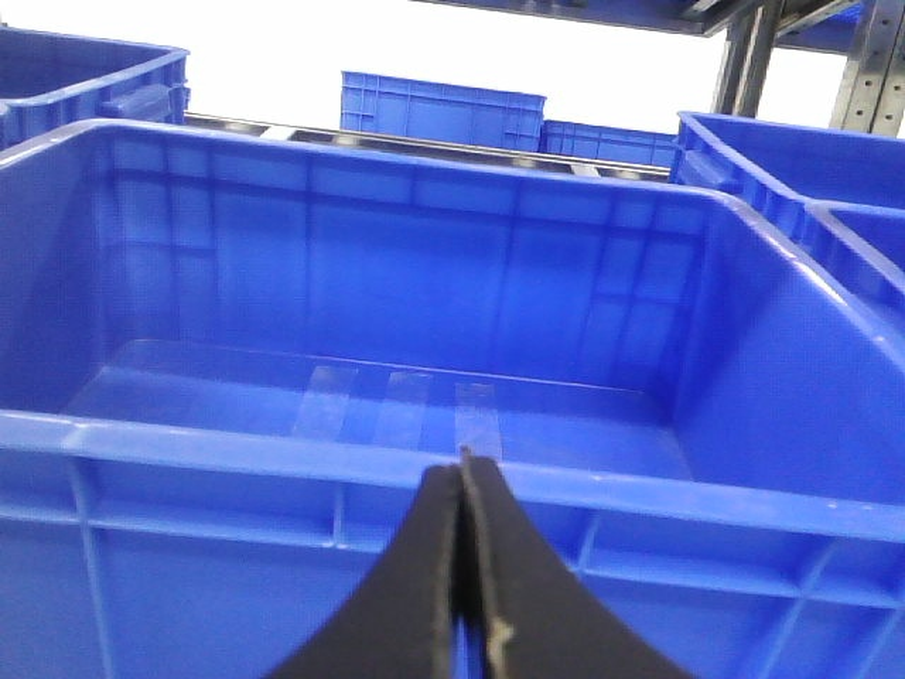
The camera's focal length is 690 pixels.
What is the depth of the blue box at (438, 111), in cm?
144.9
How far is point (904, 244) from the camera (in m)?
0.48
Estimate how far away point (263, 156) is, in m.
0.46
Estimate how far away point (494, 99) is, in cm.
145.9
